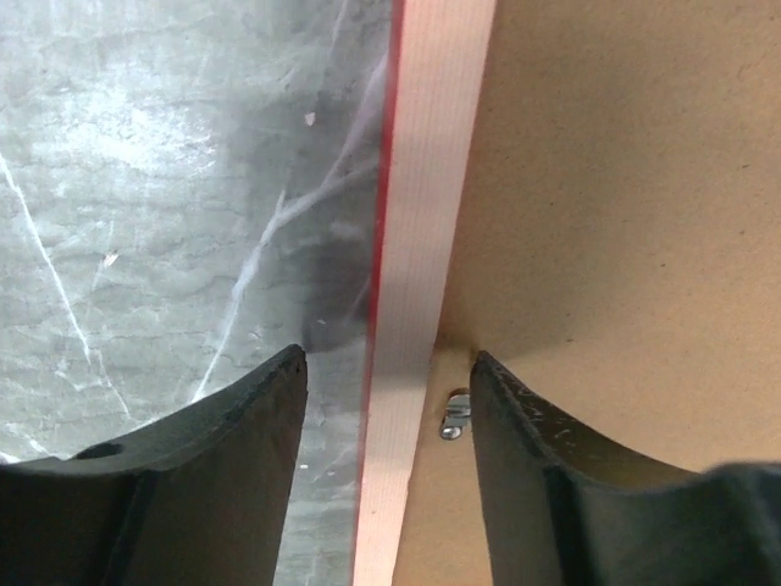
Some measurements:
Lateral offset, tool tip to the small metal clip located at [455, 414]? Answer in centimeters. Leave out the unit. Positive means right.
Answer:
+2.1
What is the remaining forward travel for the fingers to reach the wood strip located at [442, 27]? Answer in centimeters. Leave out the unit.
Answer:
2.4
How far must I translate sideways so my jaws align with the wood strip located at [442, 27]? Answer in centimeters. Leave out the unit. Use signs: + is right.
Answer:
+1.2
